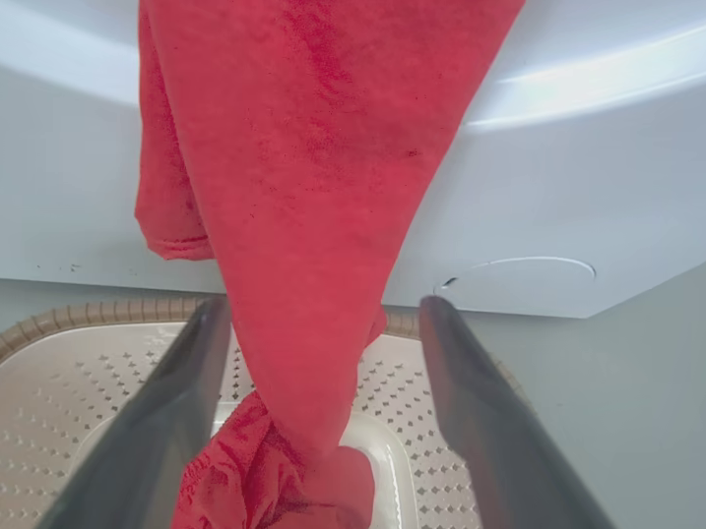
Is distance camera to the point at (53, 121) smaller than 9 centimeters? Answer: No
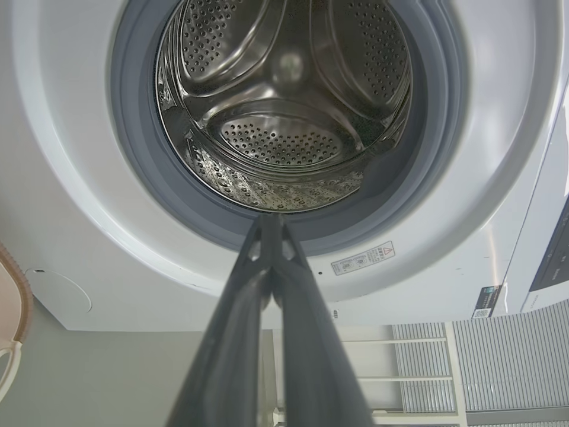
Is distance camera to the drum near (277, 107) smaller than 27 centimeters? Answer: No
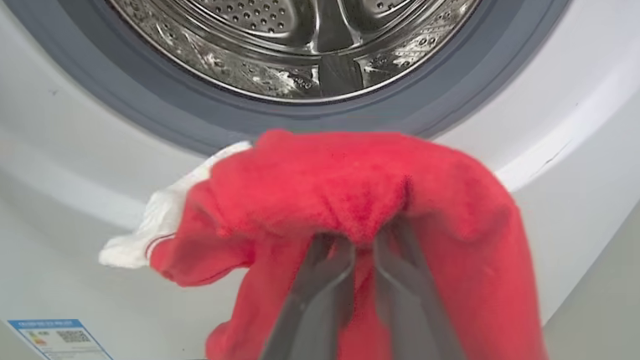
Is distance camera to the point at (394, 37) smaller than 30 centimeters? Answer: No
